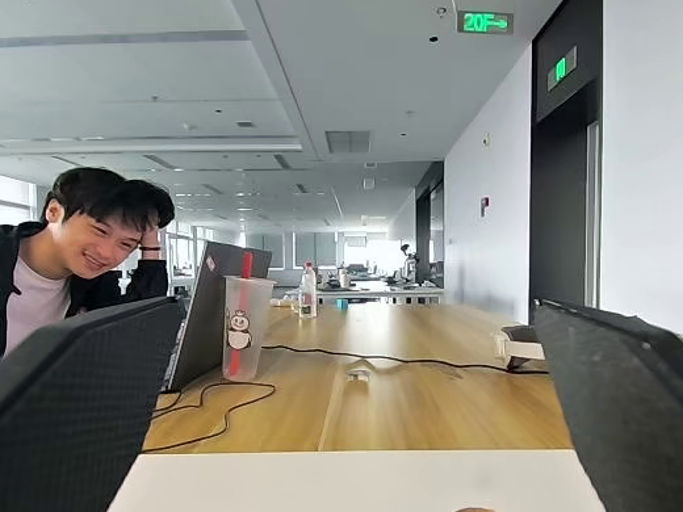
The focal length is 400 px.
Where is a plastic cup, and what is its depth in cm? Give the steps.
Pixel: (248, 294)
Edges: (223, 328), (265, 329)
Apparent span = √((265 − 223)² + (329 − 328)²) = 42 px
Physical span ≈ 6.5 cm
Distance from the camera = focal length × physical span ÷ apparent span = 400 × 6.5 ÷ 42 = 61.9 cm
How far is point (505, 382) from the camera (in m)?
0.620
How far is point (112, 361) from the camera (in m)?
0.068
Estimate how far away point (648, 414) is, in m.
0.057
